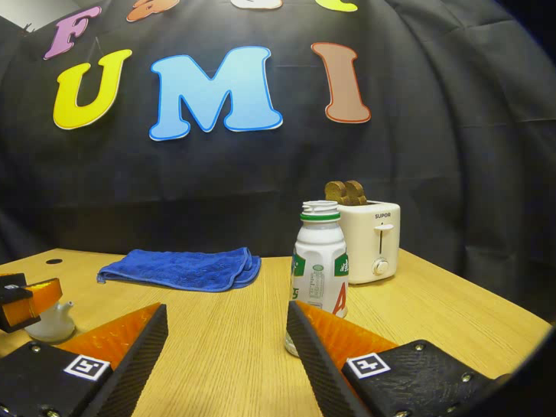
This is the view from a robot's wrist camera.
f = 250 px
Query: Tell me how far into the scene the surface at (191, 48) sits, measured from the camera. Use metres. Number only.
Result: 0.54
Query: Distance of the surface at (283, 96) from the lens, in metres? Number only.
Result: 0.59
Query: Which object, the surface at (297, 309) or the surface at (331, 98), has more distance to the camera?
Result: surface at (331, 98)
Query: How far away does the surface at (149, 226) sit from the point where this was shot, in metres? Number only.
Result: 0.59
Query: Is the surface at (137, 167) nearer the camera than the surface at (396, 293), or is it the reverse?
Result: surface at (396, 293)
